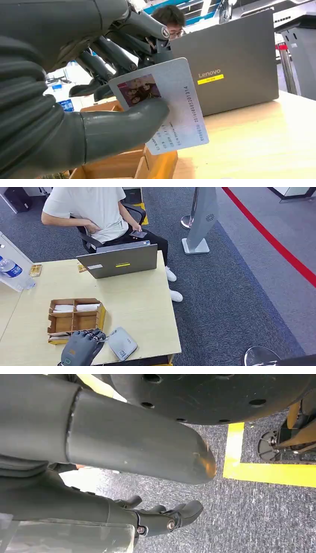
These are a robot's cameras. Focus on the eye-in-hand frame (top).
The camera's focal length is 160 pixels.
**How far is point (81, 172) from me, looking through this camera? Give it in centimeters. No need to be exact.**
21cm

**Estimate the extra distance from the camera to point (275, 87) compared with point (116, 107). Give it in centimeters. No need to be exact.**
12cm

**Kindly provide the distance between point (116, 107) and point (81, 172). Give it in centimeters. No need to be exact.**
13cm

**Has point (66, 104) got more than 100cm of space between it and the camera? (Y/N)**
N

